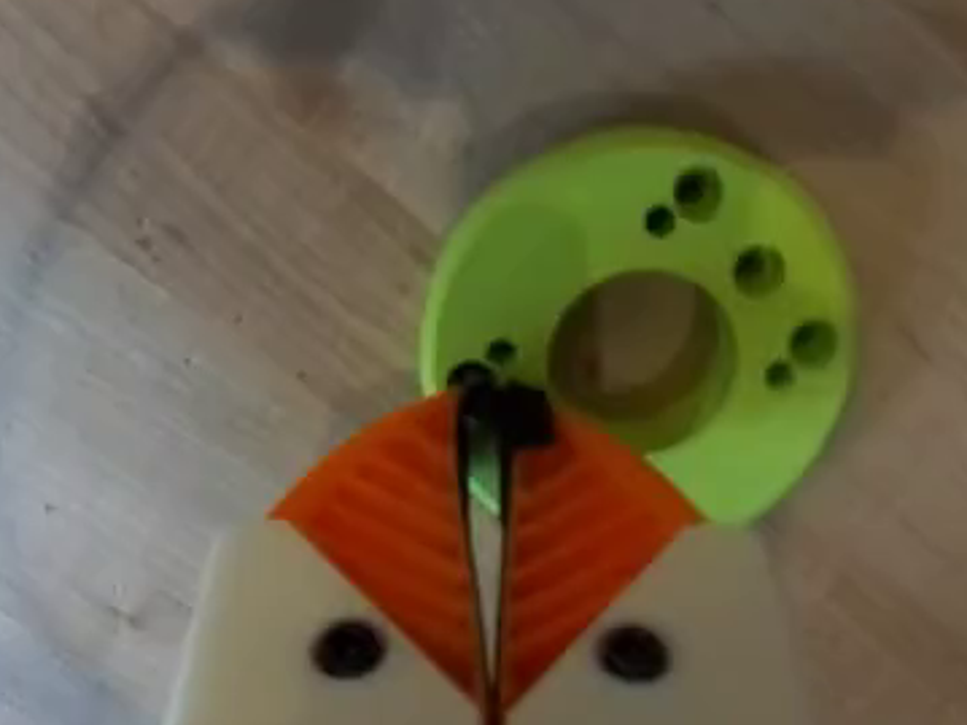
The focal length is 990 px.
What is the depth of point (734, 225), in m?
0.19
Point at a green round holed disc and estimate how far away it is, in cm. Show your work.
Pixel: (647, 203)
Endpoints: (463, 216), (846, 389)
Span in the image = sqrt((846 - 463)^2 + (389 - 216)^2) = 420 px
Real span ≈ 8.9 cm
Depth = focal length * real span / span in the image = 990 * 8.9 / 420 = 21.0 cm
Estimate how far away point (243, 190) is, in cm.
20.3
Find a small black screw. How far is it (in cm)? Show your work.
Pixel: (346, 650)
Endpoints: (313, 649), (383, 649)
Span in the image = 383 - 313 = 70 px
Real span ≈ 1.0 cm
Depth = focal length * real span / span in the image = 990 * 1.0 / 70 = 14.1 cm
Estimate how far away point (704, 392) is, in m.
0.21
